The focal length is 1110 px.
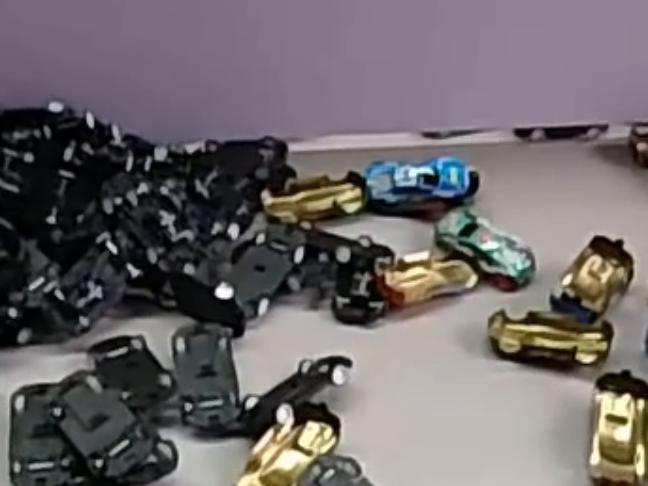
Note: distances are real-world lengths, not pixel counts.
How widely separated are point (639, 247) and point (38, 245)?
343mm

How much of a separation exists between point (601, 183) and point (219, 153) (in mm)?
242

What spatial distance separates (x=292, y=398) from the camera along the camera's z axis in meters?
0.540

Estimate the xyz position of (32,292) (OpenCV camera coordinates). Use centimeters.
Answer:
(-15.2, 2.6, 57.2)

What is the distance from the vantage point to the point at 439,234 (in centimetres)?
65.1

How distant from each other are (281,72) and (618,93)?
426mm

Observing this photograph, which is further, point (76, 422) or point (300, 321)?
point (300, 321)

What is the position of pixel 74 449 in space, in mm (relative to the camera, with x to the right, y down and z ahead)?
(-116, 96, 507)

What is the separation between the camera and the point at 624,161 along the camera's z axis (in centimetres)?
73.4

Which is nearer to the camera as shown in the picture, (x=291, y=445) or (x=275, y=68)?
(x=291, y=445)

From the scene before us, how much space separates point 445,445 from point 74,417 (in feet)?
0.589

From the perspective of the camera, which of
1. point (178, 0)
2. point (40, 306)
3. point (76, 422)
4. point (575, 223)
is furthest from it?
point (178, 0)

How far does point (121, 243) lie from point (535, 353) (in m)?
0.227

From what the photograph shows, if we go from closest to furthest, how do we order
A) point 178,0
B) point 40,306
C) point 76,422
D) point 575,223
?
point 76,422 → point 40,306 → point 575,223 → point 178,0

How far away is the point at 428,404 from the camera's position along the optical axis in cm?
55.7

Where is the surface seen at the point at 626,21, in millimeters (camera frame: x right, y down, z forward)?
(371, -272, 1393)

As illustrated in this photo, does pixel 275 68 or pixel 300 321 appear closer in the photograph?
pixel 300 321

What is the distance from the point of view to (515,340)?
0.592m

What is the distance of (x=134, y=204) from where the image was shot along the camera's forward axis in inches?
23.69

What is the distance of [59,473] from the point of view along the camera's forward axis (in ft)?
1.652

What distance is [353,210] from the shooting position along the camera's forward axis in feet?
2.202

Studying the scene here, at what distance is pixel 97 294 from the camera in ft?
1.884

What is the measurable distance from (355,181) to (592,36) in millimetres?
830
